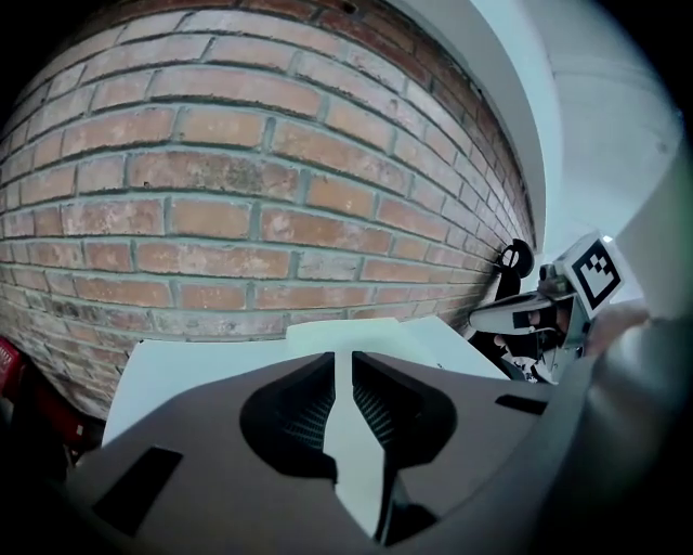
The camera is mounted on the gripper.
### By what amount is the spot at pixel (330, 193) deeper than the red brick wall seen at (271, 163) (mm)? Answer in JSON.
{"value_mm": 50}

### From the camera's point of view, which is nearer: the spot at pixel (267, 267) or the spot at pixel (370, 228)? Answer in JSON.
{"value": "spot at pixel (267, 267)"}

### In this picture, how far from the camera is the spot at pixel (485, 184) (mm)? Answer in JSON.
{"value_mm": 380}

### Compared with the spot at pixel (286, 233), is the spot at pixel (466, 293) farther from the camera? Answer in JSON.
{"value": true}

